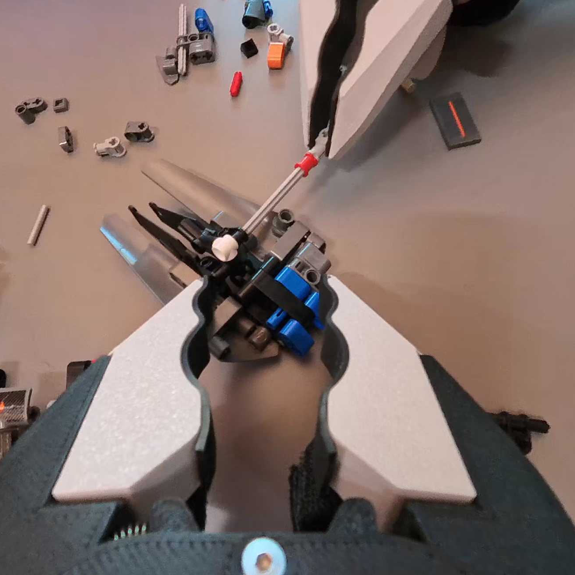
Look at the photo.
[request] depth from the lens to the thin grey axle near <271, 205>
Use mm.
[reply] Roughly 160 mm from the viewpoint.
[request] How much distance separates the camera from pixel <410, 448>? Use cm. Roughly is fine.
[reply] I'd estimate 7 cm.
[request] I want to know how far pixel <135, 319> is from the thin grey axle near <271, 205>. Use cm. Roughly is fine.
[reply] They're about 8 cm apart.
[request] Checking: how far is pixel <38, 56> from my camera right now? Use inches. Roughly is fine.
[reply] 9 in, roughly.
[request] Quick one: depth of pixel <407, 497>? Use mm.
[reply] About 60 mm.
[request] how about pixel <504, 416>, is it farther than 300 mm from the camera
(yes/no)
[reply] no
